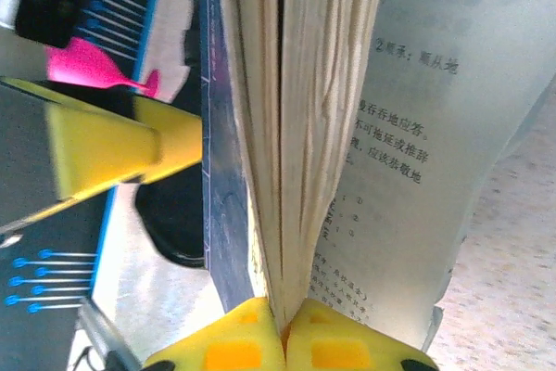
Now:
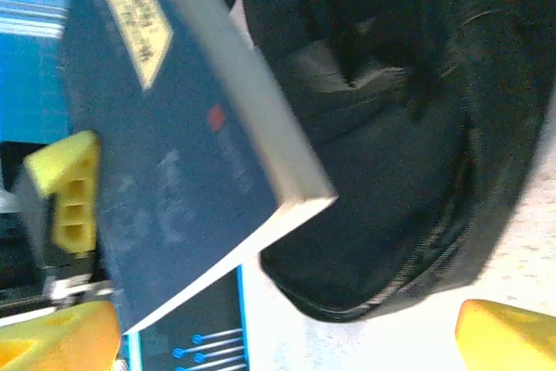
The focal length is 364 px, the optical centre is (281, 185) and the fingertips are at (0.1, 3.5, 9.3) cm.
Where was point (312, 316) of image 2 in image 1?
[167, 258]
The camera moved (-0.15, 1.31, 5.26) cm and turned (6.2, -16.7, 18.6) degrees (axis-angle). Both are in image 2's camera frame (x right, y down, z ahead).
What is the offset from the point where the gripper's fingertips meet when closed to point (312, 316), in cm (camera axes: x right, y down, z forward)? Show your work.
Match in image 1: (167, 258)
Lens distortion: small
Without the rotation = (167, 258) rotated by (-6.2, 16.7, -18.6) degrees = (308, 312)
Parallax in x = 308 - 312 = -4 px, too small to triangulate
Depth by eye ~ 28.9 cm
Right of the camera = (x - centre x) * depth / focal length = (312 - 281) * 28.9 / 364 = 2.5 cm
Down from the camera = (y - centre y) * depth / focal length = (316 - 185) * 28.9 / 364 = 10.4 cm
From the fingertips = (right, down, depth) - fingertips = (2.5, 10.4, 28.9) - (0.1, 3.5, 9.3) = (2.4, 6.9, 19.6) cm
Between the fingers? no
